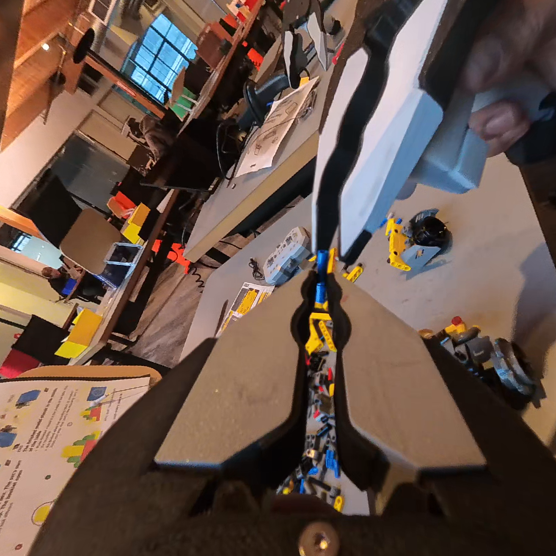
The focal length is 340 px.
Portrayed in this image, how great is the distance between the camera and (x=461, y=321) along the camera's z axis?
0.828ft

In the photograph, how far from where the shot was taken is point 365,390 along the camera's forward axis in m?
0.075

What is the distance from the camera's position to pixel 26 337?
136.91 inches

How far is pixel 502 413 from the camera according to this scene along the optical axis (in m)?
0.065

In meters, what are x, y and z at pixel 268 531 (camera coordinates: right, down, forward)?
(-0.001, 0.039, 0.049)

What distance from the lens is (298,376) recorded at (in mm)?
81

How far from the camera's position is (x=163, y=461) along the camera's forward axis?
6.5 cm

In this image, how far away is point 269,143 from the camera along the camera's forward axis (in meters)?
0.713

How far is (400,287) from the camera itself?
363mm

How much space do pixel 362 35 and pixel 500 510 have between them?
0.650 ft

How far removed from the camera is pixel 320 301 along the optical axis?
0.447ft

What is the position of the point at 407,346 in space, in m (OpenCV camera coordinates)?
(0.035, 0.019, 0.087)

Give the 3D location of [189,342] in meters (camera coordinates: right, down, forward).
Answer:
(-0.202, 0.164, 0.835)
